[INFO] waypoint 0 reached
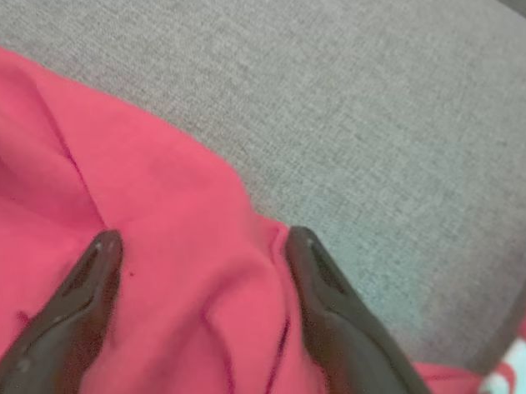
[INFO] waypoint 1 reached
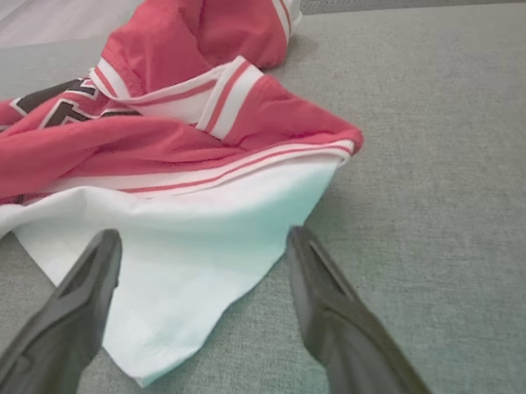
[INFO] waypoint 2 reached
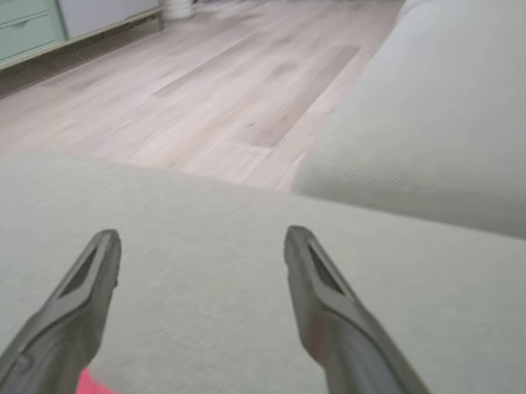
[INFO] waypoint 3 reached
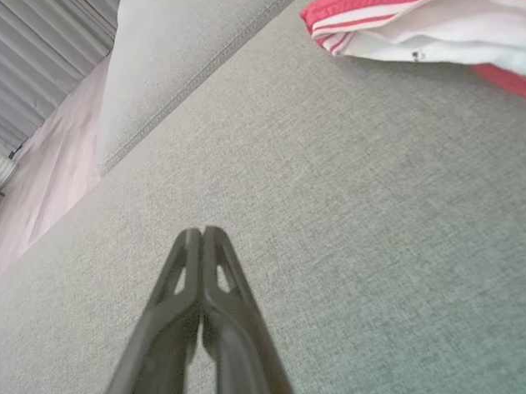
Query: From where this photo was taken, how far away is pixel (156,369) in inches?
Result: 2.5
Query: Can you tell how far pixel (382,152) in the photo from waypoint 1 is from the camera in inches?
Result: 8.6
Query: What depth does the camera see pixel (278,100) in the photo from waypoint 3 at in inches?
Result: 11.0
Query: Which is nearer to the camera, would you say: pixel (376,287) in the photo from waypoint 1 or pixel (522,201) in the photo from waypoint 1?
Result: pixel (376,287) in the photo from waypoint 1
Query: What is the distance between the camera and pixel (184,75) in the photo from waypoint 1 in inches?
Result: 9.2
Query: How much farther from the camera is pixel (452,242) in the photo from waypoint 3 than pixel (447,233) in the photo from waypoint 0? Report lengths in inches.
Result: 1.0
